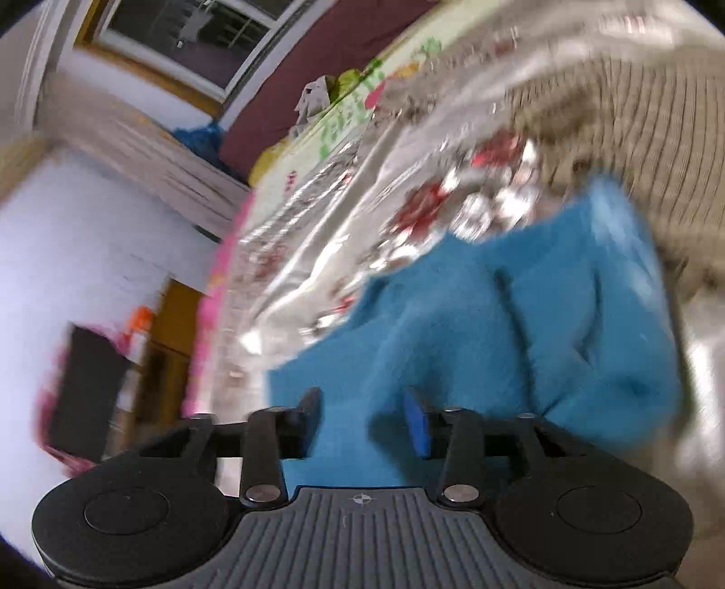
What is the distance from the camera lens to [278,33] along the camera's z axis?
4.754 ft

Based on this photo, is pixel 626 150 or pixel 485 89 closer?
pixel 626 150

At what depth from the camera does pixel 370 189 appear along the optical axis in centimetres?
54.8

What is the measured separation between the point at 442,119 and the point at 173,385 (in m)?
1.34

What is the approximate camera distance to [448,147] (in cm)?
43.4

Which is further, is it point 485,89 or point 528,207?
point 485,89

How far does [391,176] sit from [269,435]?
0.51 m

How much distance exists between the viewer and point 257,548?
0.04 metres

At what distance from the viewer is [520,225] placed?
0.961 feet

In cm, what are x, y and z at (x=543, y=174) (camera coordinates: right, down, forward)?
(17.8, -13.9, 28.5)

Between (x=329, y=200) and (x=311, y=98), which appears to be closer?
(x=329, y=200)

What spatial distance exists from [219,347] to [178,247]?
1.65 meters

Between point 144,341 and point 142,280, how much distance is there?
30.12 inches

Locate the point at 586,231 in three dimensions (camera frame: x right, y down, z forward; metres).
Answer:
(0.168, -0.062, 0.212)

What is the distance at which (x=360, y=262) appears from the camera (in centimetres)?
47.9

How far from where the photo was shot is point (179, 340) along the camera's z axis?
1332 mm

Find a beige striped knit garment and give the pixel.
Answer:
[635, 135]

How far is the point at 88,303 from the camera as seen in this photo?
1.43m

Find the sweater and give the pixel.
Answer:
(476,326)
